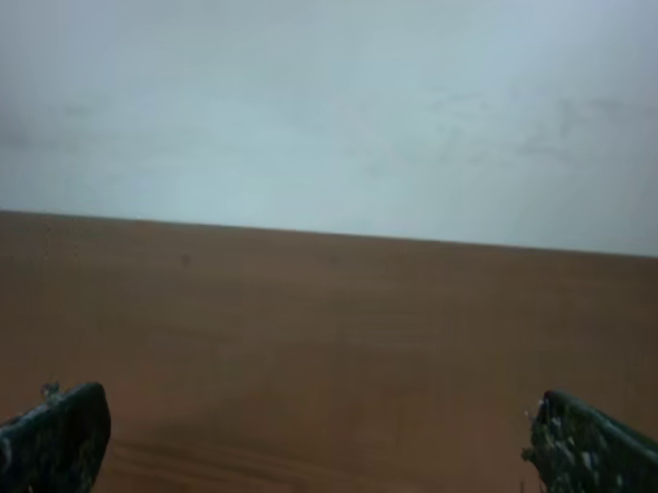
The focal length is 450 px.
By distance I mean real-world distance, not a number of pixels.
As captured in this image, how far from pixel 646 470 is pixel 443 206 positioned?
558 mm

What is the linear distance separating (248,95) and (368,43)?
0.559ft

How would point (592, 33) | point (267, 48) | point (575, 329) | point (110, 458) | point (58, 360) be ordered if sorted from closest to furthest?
point (110, 458)
point (58, 360)
point (575, 329)
point (592, 33)
point (267, 48)

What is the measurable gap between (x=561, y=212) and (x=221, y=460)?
500 millimetres

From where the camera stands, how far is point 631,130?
1.695ft

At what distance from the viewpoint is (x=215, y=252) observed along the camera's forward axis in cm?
59.8

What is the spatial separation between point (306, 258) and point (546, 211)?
0.318m

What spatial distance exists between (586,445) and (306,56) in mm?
556

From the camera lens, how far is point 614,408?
0.339 meters

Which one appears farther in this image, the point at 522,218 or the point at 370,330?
the point at 522,218

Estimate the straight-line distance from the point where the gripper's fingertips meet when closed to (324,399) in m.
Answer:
0.274

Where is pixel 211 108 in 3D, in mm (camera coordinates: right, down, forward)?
(-162, -190, 611)

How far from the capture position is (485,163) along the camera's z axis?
1.862 feet

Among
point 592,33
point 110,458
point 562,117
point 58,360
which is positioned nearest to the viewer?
point 110,458

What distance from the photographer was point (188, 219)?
2.281 ft

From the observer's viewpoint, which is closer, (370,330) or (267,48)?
(370,330)

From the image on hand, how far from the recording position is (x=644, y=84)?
49.3cm

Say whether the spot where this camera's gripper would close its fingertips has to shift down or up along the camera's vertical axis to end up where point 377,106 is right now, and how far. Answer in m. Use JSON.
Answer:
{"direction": "up", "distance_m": 0.213}

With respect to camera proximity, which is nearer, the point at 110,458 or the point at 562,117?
the point at 110,458

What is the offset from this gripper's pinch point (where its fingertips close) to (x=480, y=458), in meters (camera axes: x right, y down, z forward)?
(0.104, 0.110, 0.207)

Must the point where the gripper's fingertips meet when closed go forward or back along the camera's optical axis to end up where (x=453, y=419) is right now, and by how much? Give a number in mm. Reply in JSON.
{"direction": "forward", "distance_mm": 237}

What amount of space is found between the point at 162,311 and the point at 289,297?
136 millimetres

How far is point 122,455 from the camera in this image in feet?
1.009

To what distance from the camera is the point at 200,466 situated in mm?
300

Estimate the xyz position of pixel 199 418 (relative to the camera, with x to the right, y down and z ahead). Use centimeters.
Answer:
(-9.9, 13.1, 33.7)

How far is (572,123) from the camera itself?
0.527 meters

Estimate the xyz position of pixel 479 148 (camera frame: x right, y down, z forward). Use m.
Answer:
(0.189, -0.124, 0.561)
